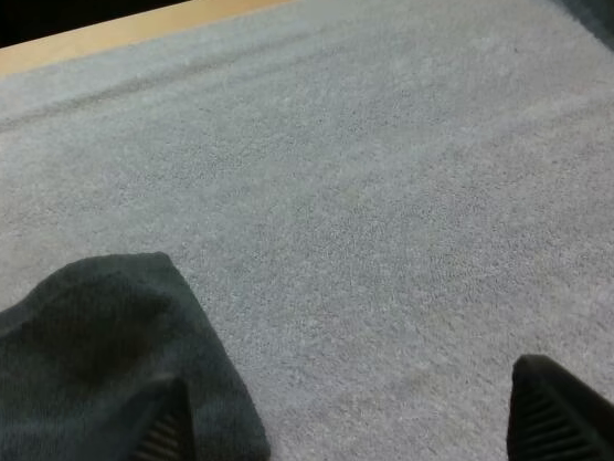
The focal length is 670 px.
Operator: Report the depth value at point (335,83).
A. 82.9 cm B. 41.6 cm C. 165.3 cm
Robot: B. 41.6 cm
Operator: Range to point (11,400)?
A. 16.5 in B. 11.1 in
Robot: B. 11.1 in
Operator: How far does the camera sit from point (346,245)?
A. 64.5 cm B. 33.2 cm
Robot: B. 33.2 cm
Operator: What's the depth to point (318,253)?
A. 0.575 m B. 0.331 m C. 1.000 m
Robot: B. 0.331 m
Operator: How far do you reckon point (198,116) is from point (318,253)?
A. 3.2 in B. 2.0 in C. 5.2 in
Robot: C. 5.2 in
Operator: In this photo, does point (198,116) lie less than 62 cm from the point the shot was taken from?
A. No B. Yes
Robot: B. Yes
